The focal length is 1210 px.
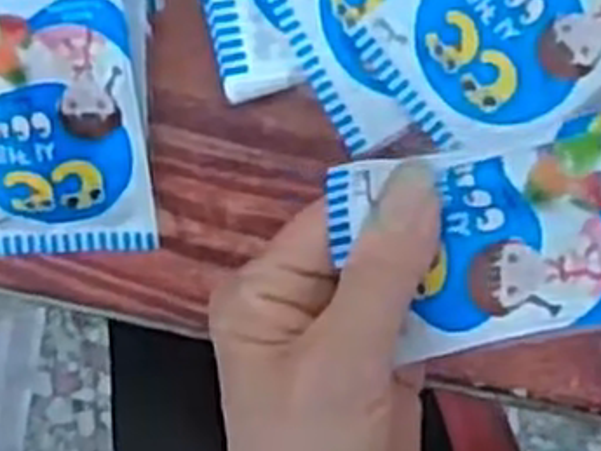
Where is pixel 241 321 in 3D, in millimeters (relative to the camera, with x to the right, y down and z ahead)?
(-17, 27, 339)

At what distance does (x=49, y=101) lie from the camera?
39.6 cm

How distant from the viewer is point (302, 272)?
0.340 m

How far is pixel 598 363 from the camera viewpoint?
42.0cm

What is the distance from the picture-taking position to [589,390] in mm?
421

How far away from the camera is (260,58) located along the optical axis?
0.400m

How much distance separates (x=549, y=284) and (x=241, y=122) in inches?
5.84

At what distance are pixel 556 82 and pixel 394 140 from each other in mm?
56

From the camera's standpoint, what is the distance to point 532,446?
3.471 feet

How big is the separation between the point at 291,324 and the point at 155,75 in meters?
0.125

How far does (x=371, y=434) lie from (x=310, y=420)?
0.055ft

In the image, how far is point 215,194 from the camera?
16.63 inches

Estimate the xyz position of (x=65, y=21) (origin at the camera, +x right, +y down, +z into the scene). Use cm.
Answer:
(-7.5, -6.4, 38.3)

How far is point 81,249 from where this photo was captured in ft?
1.418

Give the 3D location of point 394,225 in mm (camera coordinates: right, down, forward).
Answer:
(25, 0, 326)

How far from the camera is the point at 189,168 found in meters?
0.422

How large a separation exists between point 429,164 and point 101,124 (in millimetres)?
128
